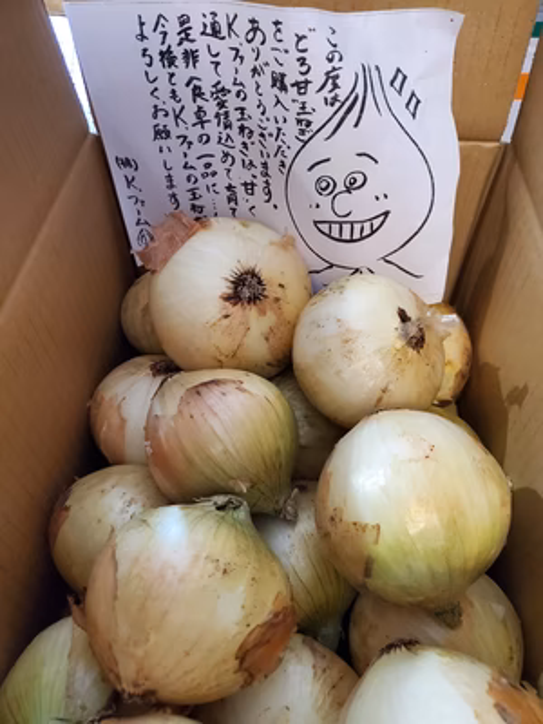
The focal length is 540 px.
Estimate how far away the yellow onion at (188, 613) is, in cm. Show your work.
Edges: (83, 603), (293, 603)
True size ≈ 9.5 cm
Size in pixels = 293 - 83 = 210 px
Distance from the camera = focal length * true size / size in pixels = 540 * 9.5 / 210 = 24.4 cm
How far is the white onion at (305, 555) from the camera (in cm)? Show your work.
Edges: (303, 482), (334, 649)
True size ≈ 10.1 cm
Size in pixels = sqrt((334 - 303)^2 + (649 - 482)^2) = 170 px
Distance from the camera = focal length * true size / size in pixels = 540 * 10.1 / 170 = 32.1 cm
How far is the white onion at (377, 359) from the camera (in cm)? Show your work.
Edges: (353, 274), (352, 426)
True size ≈ 9.3 cm
Size in pixels = sqrt((353 - 352)^2 + (426 - 274)^2) = 152 px
Distance from the camera = focal length * true size / size in pixels = 540 * 9.3 / 152 = 33.0 cm
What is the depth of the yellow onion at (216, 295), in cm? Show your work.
Edges: (148, 293), (311, 293)
True size ≈ 9.6 cm
Size in pixels = 311 - 148 = 163 px
Distance from the camera = focal length * true size / size in pixels = 540 * 9.6 / 163 = 31.8 cm
